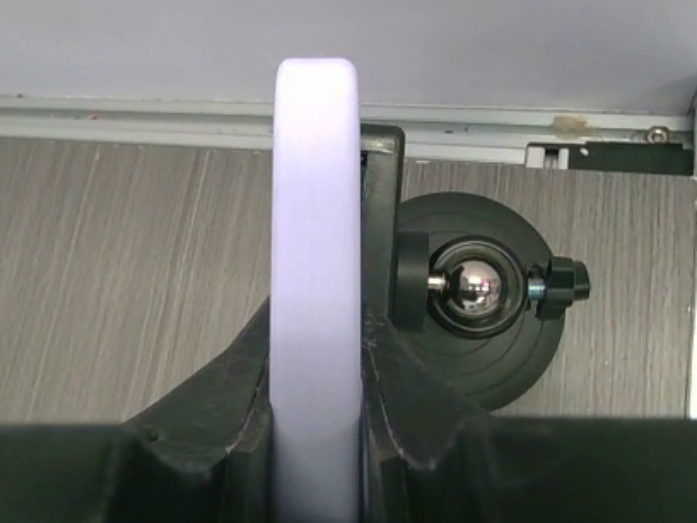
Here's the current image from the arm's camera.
- Find the distance between the spot at (x=332, y=219) and the camera.
[1] 1 inch
[2] 2 inches
[3] 3 inches
[4] 4 inches
- [4]
- hey which is further back, the spot at (x=422, y=438) or the spot at (x=29, y=152)
[1] the spot at (x=422, y=438)
[2] the spot at (x=29, y=152)
- [2]
- Given the spot at (x=427, y=122) and the spot at (x=566, y=335), return the one farther from the camera.
[1] the spot at (x=427, y=122)
[2] the spot at (x=566, y=335)
- [1]
- From where this photo was taken, how far away is the spot at (x=251, y=164)?
[1] 8 inches
[2] 17 inches
[3] 2 inches
[4] 4 inches
- [2]
- Determine whether the spot at (x=142, y=233) is positioned at a distance of less than 10 inches from the camera.
[1] Yes
[2] No
- [2]
- I want to know how far the spot at (x=29, y=152) is from the spot at (x=566, y=335).
[1] 15 inches
[2] 10 inches
- [1]
